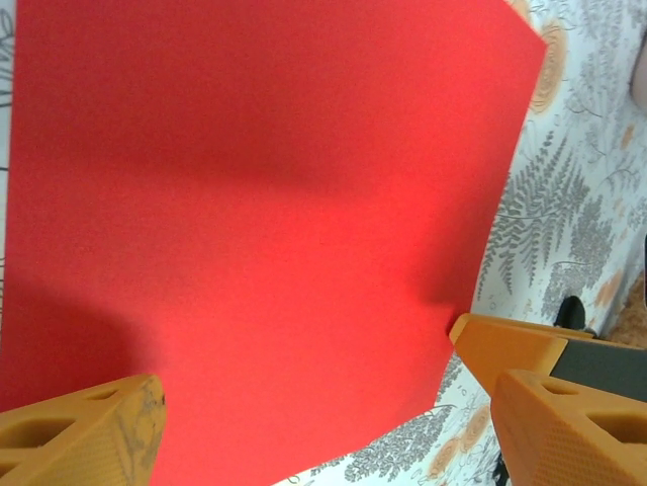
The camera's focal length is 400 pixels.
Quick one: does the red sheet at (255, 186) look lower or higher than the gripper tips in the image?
In the image, the red sheet at (255, 186) appears higher than the gripper tips.
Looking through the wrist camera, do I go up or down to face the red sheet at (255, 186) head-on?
Shift up.
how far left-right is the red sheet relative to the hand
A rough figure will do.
19 mm to the left, roughly.
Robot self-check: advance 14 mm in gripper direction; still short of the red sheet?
yes
